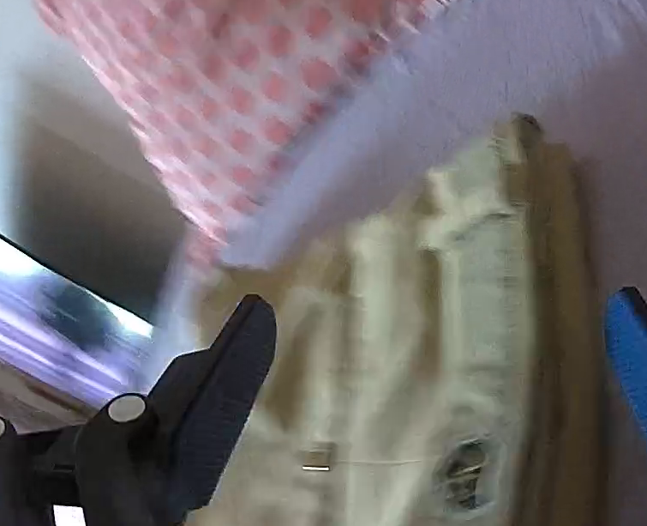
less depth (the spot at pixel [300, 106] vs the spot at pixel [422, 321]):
The spot at pixel [422, 321].
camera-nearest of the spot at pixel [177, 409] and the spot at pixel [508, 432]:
The spot at pixel [177, 409].
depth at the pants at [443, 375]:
0.163 m.
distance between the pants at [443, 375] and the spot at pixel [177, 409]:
0.099 m.
